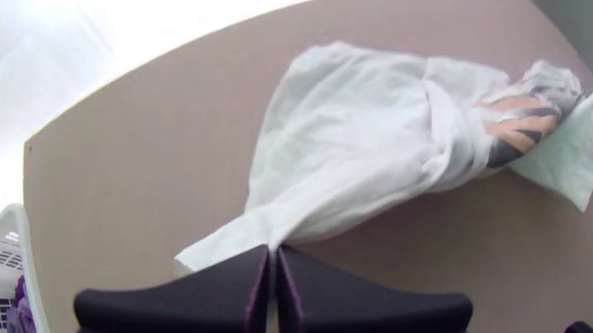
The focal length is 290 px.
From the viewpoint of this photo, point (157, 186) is 11.8 in away.
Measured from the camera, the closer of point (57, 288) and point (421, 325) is point (421, 325).
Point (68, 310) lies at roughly 9.4 in from the camera.
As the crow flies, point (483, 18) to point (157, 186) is 24.7 in.
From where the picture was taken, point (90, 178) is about 12.0 in away.
